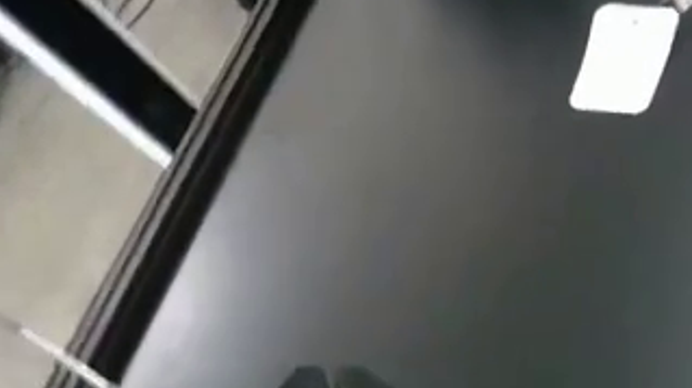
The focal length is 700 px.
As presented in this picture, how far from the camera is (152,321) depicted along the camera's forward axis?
1.367 ft

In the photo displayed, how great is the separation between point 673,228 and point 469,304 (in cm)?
8.8

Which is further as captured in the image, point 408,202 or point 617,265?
point 408,202

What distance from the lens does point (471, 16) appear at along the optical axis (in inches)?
16.49

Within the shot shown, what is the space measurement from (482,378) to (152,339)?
0.669 ft

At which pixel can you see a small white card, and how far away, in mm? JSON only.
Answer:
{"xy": [625, 59], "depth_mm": 354}

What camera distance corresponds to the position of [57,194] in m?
2.059

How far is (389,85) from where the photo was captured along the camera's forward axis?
1.387 feet

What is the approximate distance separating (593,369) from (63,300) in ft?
5.709

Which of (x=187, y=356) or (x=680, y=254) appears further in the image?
(x=187, y=356)

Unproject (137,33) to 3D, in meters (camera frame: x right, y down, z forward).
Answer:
(-0.683, -0.522, 2.295)

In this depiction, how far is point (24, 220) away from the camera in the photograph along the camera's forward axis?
6.818ft

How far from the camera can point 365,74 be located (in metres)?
0.436

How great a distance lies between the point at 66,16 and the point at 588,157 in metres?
1.182

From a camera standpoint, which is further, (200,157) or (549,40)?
(200,157)

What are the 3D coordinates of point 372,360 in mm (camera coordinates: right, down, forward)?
(12, 80, 335)

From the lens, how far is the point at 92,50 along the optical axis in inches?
53.04

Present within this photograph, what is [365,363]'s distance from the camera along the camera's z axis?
1.101ft
